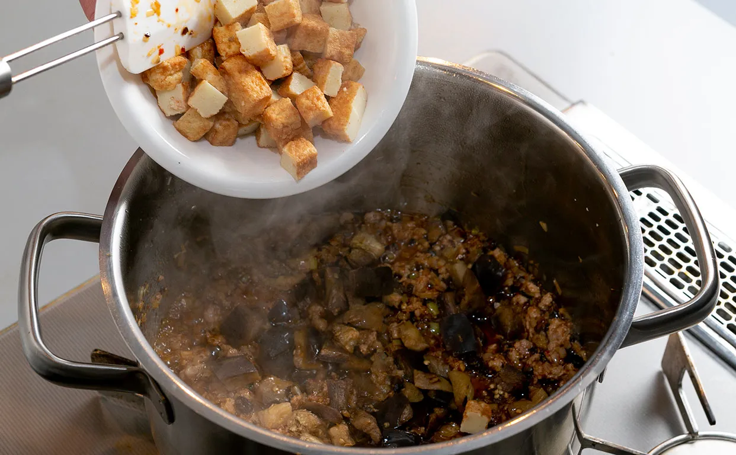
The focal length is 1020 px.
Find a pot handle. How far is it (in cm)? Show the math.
Location: (34, 330)
Edges: (32, 231), (166, 422)
Apparent size = √((166 - 32)² + (422 - 231)²) = 233 px
True size ≈ 9.7 cm
Distance from the camera = focal length · true size / apparent size = 1020 · 9.7 / 233 = 42.5 cm
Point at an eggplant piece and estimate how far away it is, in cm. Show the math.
Location: (243, 325)
Edges: (222, 334), (264, 316)
Apparent size = √((264 - 222)² + (334 - 316)²) = 46 px
True size ≈ 2.4 cm
Distance from the camera = focal length · true size / apparent size = 1020 · 2.4 / 46 = 53.2 cm
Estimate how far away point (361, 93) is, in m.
0.46
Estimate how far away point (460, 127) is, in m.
0.54
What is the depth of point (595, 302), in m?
0.51
